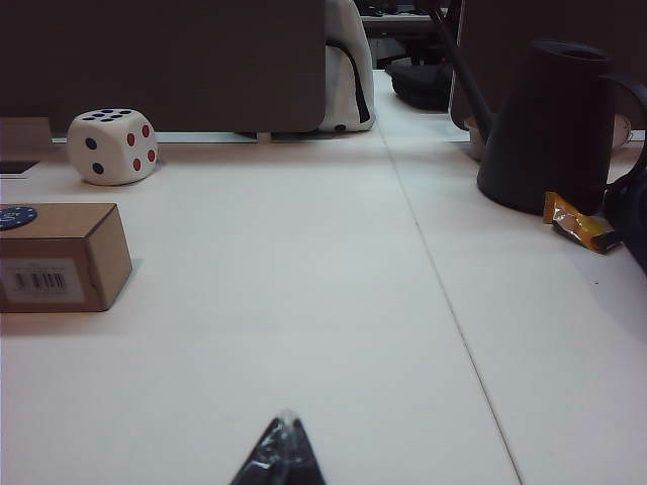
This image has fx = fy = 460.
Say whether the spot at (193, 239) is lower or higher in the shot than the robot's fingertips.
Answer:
higher
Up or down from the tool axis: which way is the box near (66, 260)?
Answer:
down
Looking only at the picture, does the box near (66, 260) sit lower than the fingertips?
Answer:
no
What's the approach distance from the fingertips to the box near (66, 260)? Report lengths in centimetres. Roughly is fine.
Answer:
roughly 22 centimetres
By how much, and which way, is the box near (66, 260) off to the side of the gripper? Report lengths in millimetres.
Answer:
left: 193 millimetres
